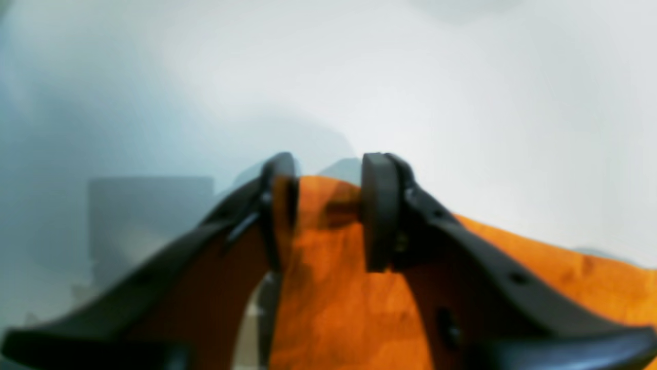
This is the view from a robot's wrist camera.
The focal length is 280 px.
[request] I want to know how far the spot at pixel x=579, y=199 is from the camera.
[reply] 130 mm
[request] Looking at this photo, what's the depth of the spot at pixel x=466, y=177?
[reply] 122 mm
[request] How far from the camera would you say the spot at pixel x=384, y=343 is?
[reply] 121 mm
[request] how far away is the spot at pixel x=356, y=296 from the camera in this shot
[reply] 119 mm
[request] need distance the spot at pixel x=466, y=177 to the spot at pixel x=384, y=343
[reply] 81 mm
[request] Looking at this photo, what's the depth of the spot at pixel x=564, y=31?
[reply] 122 mm
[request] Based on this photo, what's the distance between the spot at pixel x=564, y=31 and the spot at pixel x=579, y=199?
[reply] 77 mm
